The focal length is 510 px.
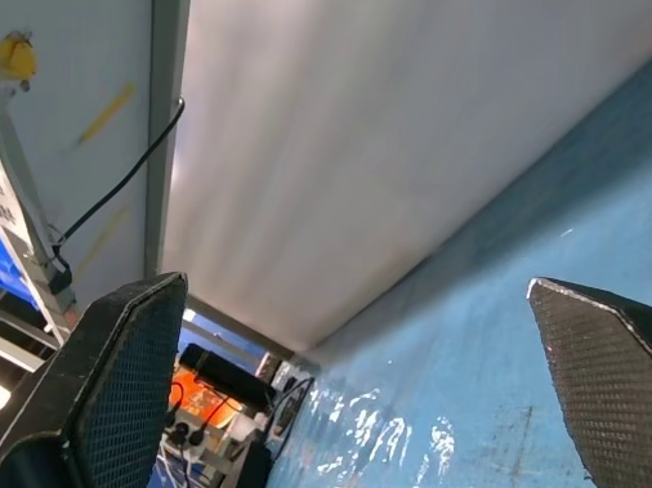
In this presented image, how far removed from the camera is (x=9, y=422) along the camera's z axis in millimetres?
63

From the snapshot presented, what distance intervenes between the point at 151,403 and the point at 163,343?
0.036 feet

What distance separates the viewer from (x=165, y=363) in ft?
0.297

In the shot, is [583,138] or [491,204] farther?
[491,204]

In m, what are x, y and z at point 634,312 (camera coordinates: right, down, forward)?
(0.047, 0.010, 0.080)

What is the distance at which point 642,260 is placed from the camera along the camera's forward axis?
333 mm

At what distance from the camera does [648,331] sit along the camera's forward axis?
76 mm

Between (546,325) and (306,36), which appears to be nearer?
(546,325)

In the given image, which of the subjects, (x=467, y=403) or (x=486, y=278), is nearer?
(x=467, y=403)

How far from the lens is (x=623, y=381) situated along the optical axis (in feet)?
0.255

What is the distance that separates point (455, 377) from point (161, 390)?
432 millimetres

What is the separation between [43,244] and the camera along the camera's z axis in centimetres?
48.6

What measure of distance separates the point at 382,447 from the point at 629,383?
51.7 centimetres

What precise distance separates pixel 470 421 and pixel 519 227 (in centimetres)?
22.3

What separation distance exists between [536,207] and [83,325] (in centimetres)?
52.3

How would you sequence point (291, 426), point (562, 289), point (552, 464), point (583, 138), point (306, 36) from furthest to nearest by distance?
1. point (291, 426)
2. point (306, 36)
3. point (583, 138)
4. point (552, 464)
5. point (562, 289)

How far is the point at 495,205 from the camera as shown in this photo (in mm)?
633

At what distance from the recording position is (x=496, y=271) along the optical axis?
1.749ft

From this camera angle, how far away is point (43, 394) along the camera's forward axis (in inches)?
2.41

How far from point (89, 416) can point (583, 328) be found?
78 mm

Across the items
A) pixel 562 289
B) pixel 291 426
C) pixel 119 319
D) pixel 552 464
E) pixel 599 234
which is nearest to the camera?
pixel 119 319

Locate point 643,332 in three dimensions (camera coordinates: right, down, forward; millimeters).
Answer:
(45, 13, 75)

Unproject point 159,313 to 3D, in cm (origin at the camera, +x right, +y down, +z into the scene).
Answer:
(-2.9, 1.2, 8.7)
